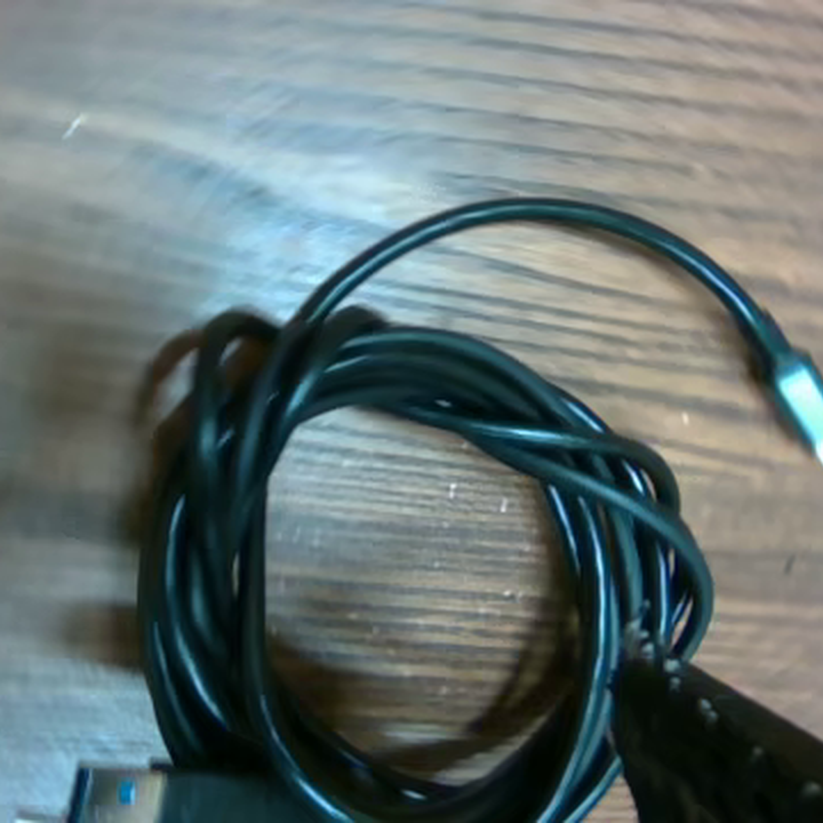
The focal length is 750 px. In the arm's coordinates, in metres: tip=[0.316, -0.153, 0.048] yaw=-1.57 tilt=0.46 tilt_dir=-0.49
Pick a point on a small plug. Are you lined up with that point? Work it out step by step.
Small plug: at (805, 398)
Where the gripper would land: (241, 580)
Gap right in the image: about 0.132 m
Gap up in the image: about 0.034 m
Image right, in the arm's axes = (cos(yaw), sin(yaw)) = (cos(-1.57), sin(-1.57)) = (0.001, -1.000)
Image up, in the arm's axes = (-sin(yaw), cos(yaw)) = (1.000, 0.001)
Move = gap right * image right + gap up * image up = 0.132 * (0.001, -1.000) + 0.034 * (1.000, 0.001) = (0.034, -0.132) m
Goal = tip + move = (0.316, -0.153) + (0.034, -0.132) = (0.350, -0.285) m
Length of the move = sqrt(0.034^2 + (-0.132)^2) = 0.136 m
Lined up (within 0.02 m)? 0.136 >= 0.02, so no
